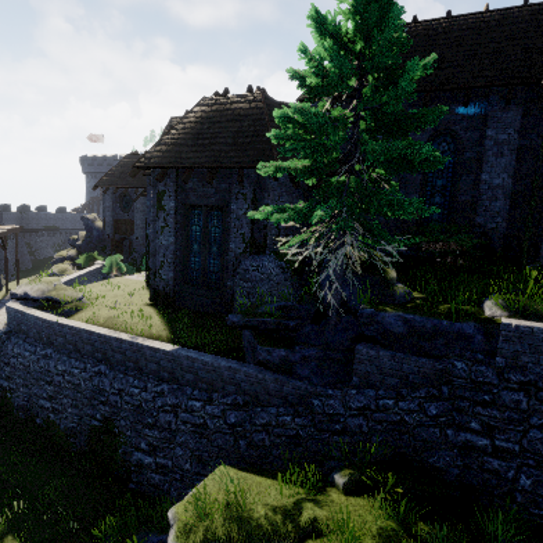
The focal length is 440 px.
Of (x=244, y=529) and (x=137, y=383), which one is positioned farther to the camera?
(x=137, y=383)

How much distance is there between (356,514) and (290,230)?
12044 mm

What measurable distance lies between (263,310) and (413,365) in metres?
4.65

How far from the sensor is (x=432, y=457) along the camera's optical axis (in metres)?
9.39

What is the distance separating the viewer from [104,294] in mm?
21246

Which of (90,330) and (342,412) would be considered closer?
(342,412)

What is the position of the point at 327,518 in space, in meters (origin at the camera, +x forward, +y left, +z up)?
(7.94, -1.02, -4.51)

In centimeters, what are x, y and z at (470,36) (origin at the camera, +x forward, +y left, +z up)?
(1634, -724, 854)

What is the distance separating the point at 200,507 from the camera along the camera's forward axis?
821 centimetres

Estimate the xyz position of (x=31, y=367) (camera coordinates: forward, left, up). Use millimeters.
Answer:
(16171, 8787, -3537)

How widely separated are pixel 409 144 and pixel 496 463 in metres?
6.90

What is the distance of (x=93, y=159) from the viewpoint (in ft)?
263

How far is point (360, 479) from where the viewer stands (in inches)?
355

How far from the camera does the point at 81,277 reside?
27.4m

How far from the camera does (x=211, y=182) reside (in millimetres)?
17204

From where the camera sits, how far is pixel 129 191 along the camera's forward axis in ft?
134

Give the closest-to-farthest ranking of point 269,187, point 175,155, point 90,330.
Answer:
point 90,330, point 269,187, point 175,155

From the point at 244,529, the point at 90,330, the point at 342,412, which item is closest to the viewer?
the point at 244,529

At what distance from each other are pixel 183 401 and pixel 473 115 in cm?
1372

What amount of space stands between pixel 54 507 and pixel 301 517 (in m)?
8.98

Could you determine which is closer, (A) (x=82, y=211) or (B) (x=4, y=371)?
(B) (x=4, y=371)

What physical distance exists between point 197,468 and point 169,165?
38.2ft

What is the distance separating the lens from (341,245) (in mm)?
11541
